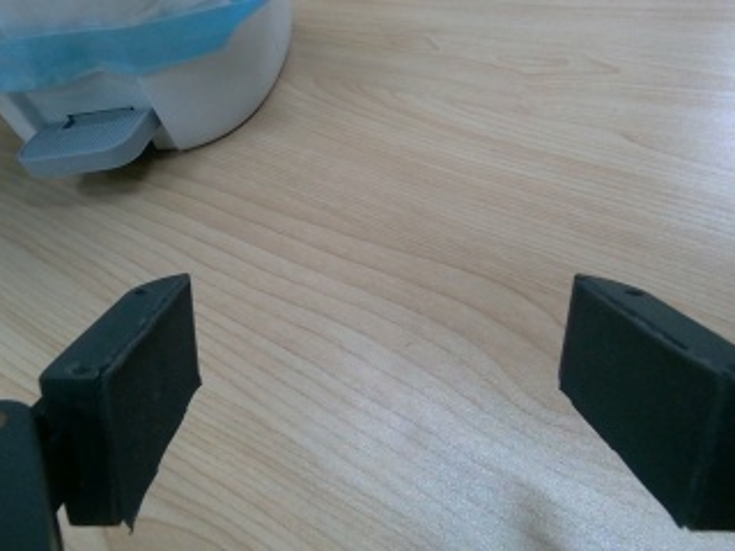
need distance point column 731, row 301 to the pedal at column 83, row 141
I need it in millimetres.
about 276 millimetres

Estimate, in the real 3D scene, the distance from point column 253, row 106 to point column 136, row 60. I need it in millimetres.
about 70 millimetres

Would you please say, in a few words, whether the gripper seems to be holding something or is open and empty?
Open and empty

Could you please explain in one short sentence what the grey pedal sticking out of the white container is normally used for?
It is normally pressed to open the container's lid.

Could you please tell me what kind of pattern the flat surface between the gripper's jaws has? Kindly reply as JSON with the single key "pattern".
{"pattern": "wood grain"}

